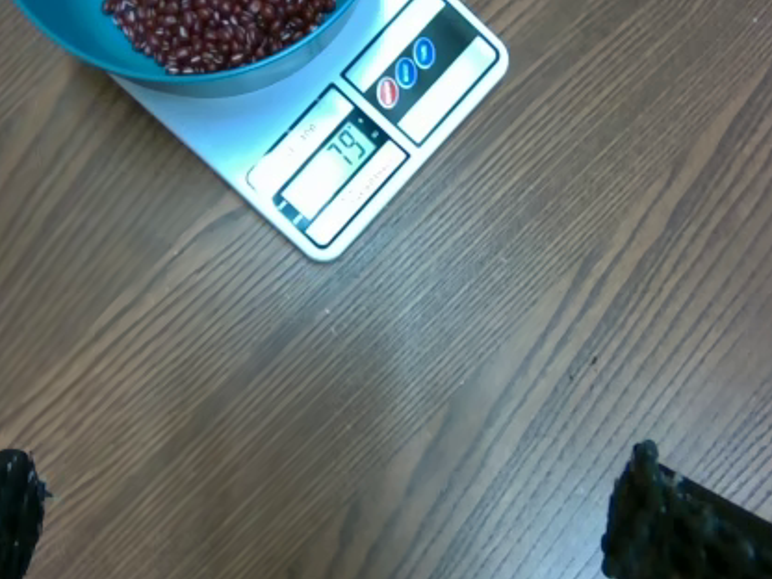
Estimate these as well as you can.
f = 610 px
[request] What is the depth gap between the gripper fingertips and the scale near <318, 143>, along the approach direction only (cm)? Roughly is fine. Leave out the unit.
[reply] 24
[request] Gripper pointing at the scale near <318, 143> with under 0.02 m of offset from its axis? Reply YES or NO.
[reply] YES
